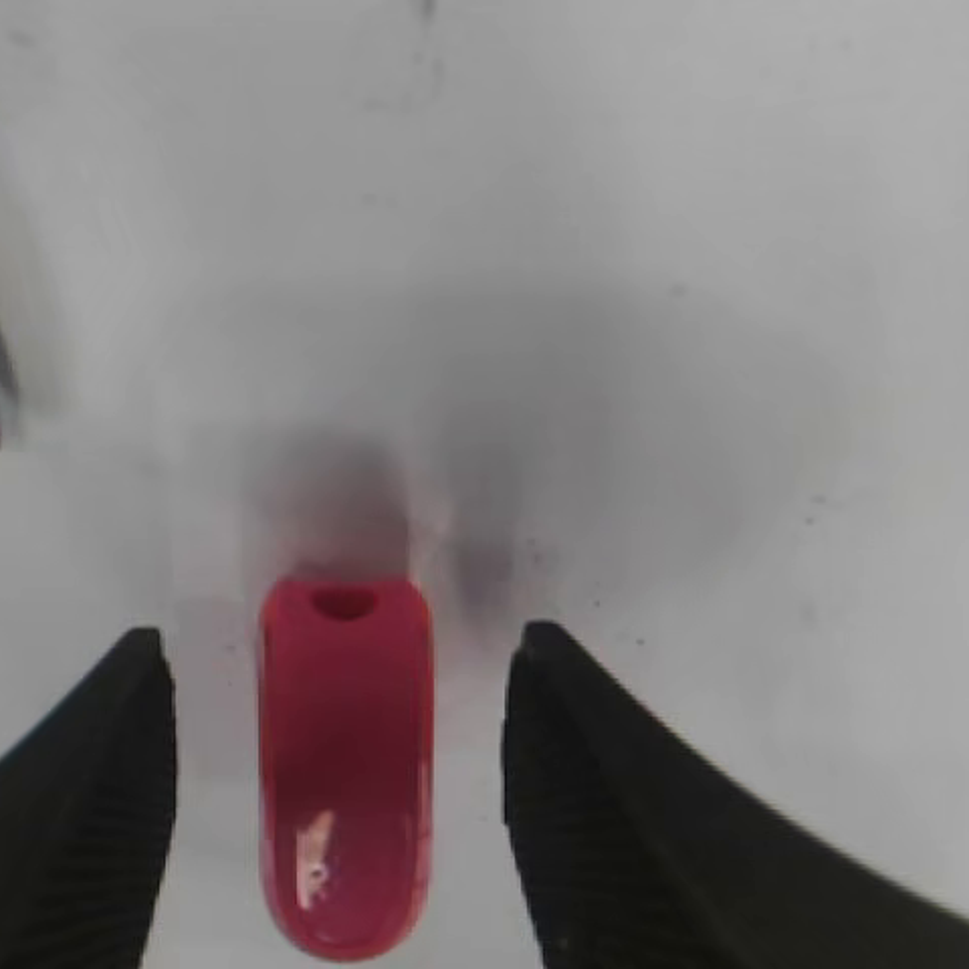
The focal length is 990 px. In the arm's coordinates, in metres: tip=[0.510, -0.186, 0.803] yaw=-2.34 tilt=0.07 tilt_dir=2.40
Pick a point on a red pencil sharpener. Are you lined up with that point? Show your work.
Red pencil sharpener: at (342, 790)
Where the gripper would land: (335, 654)
Gap right in the image ≈ 0.001 m
Gap up in the image ≈ -0.004 m
Image right, in the arm's axes = (cos(yaw), sin(yaw)) = (cos(-2.34), sin(-2.34)) = (-0.696, -0.718)
Image up, in the arm's axes = (-sin(yaw), cos(yaw)) = (0.718, -0.696)
Move = gap right × image right + gap up × image up = 0.001 × (-0.696, -0.718) + (-0.004) × (0.718, -0.696) = (-0.004, 0.002) m
New position = tip + move = (0.510, -0.186) + (-0.004, 0.002) = (0.506, -0.184) m
Distance to move = √((-0.004)² + 0.002²) = 0.004 m
Lined up (within 0.02 m)? 0.004 < 0.02, so yes
